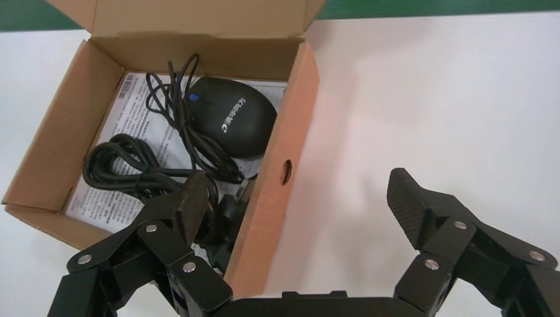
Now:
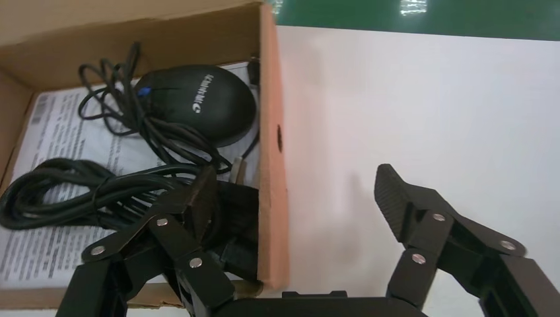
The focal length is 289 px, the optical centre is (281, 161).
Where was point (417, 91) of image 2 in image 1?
[461, 75]
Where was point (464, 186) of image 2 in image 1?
[510, 167]
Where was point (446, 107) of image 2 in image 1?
[492, 90]
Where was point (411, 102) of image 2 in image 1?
[456, 86]
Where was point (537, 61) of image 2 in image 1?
out of view
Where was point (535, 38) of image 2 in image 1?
out of view
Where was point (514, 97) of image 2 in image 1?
out of view
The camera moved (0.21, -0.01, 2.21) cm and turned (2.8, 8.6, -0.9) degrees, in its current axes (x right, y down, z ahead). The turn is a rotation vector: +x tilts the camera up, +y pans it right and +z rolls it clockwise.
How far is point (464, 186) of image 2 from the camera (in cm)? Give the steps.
Same point in image 1: (510, 167)
Lens distortion: small
With the camera's turn undone = (510, 167) rotated by (-2.8, -8.6, 0.9) degrees = (447, 183)
Disparity in x = 447 - 464 = -17 px
Pixels from centre = 447 - 281 = 166 px
Depth = (focal length × move right - pixels from centre × move ahead) / disparity = (289 × 0.21 - 166 × 2.21) / (-17) = (60.69 - 366.86) / (-17) = -306.17 / (-17) = 18.0 cm
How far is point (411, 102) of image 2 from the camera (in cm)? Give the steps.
Same point in image 1: (456, 86)
Lens distortion: small
With the camera's turn undone = (456, 86) rotated by (-2.8, -8.6, 0.9) degrees = (401, 108)
Disparity in x = 401 - 411 = -10 px
Pixels from centre = 401 - 281 = 120 px
Depth = (focal length × move right - pixels from centre × move ahead) / disparity = (289 × 0.21 - 120 × 2.21) / (-10) = (60.69 - 265.2) / (-10) = -204.51 / (-10) = 20.5 cm
